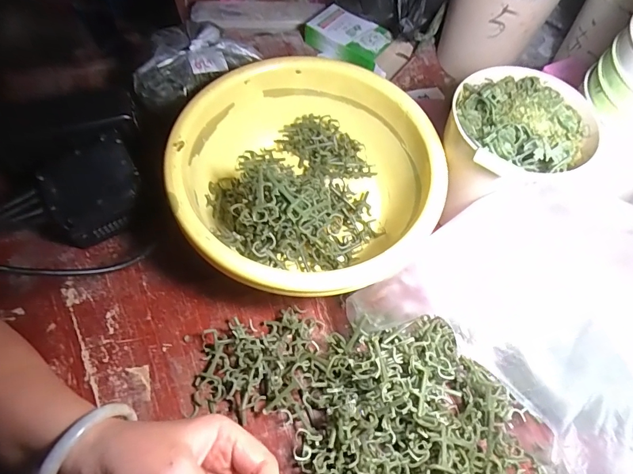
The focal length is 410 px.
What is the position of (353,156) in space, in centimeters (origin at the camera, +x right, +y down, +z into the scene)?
(3.9, -8.4, 42.3)

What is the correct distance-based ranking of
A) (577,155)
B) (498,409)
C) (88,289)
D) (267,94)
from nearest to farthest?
(498,409), (577,155), (88,289), (267,94)

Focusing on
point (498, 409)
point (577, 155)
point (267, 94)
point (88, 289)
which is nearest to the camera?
point (498, 409)

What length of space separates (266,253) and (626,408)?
0.278 m

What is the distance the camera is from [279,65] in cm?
38.7

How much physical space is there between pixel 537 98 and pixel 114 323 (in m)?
0.395

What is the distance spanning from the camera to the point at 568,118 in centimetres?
31.6

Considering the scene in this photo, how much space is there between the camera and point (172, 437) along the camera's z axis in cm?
24.3

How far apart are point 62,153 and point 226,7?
31.1 cm

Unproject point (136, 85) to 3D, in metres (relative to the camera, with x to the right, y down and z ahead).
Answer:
(-0.184, -0.155, 0.415)

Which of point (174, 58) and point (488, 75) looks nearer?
point (488, 75)

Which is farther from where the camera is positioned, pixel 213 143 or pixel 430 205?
pixel 213 143

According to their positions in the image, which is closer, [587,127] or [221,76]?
[587,127]

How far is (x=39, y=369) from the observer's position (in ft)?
0.958

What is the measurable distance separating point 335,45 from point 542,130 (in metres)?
0.287

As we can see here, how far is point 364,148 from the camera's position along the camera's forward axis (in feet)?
1.361

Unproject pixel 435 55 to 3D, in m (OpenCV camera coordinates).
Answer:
(0.155, -0.235, 0.525)

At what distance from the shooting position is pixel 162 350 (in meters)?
0.344

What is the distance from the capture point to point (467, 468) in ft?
0.929

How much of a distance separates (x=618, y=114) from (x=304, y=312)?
0.301 meters

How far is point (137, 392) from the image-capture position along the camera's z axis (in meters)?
0.328

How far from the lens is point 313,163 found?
0.415 m

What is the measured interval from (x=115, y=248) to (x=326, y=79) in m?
0.263
